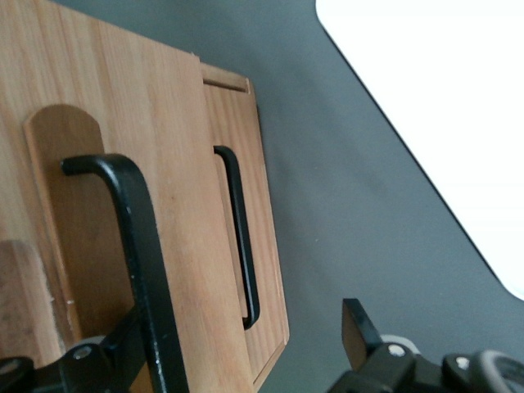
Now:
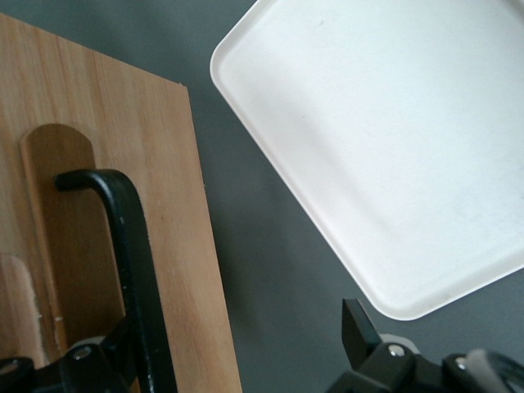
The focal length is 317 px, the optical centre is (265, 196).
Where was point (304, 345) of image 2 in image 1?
[404, 323]
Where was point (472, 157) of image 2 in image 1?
out of view
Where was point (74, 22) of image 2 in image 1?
out of view
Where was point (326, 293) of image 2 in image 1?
[439, 270]
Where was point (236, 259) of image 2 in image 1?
[329, 228]
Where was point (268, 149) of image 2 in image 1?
[384, 103]
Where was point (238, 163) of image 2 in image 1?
[342, 119]
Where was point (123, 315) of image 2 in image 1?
moved
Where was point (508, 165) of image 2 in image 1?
out of view
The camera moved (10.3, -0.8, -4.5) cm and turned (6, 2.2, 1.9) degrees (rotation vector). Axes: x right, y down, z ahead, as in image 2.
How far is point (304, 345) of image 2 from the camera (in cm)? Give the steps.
In image 1: (404, 323)
Lens distortion: small
With the camera's turn undone = (404, 323) rotated by (-6, -2.2, -1.9) degrees = (401, 356)
Disparity in x = 401 - 304 = 97 px
Pixels from centre = 401 - 265 = 136 px
Depth = (focal length * move right - pixels from centre * move ahead) / disparity = (317 * 10.3 - 136 * (-4.5)) / 97 = (3265.1 - (-612)) / 97 = 3877.1 / 97 = 40.0 cm
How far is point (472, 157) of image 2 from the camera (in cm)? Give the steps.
In image 1: out of view, so can't triangulate
Depth ~ 30.0 cm
